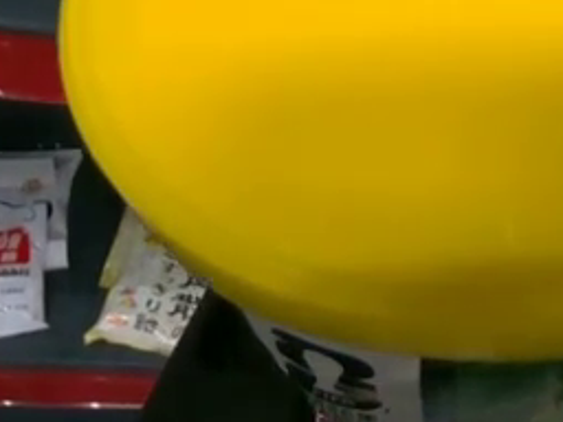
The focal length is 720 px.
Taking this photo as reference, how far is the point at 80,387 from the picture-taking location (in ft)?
2.48

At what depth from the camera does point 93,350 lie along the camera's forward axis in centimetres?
75.8

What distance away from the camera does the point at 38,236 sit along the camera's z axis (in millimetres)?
799

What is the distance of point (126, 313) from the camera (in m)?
0.76

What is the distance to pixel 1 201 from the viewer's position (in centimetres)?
81.6

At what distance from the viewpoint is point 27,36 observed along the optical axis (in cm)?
44.5

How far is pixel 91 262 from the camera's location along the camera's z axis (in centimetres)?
81.9
